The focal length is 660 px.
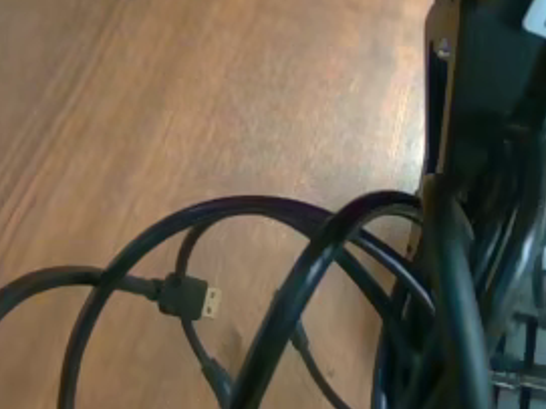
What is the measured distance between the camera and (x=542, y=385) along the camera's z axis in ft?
1.35

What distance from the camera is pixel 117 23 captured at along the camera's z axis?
1.742 ft

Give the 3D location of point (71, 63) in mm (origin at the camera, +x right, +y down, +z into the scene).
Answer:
(-159, -112, 514)

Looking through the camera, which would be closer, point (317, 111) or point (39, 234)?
point (39, 234)

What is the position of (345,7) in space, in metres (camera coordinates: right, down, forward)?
(0.063, -0.170, 0.551)

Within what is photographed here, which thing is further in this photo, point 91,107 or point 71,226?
point 91,107

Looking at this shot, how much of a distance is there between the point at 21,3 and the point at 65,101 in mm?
105

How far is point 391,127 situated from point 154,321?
0.752ft

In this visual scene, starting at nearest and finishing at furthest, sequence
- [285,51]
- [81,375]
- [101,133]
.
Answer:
[81,375] < [101,133] < [285,51]

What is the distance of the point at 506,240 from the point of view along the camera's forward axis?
0.520ft

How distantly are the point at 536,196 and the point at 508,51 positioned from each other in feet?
0.12

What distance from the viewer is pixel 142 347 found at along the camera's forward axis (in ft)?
1.43

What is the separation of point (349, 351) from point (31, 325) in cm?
20.9

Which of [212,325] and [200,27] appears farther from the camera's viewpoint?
[200,27]

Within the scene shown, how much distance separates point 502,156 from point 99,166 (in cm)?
36.9

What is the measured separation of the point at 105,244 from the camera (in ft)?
1.51

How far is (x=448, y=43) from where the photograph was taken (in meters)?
0.17

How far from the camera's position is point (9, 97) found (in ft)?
1.64

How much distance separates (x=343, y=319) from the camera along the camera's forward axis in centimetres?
45.1

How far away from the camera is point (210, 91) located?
511 millimetres

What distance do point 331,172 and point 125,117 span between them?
0.16m

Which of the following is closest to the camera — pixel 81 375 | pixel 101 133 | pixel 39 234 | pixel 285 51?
pixel 81 375

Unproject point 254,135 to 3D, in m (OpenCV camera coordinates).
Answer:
(-0.014, -0.053, 0.499)
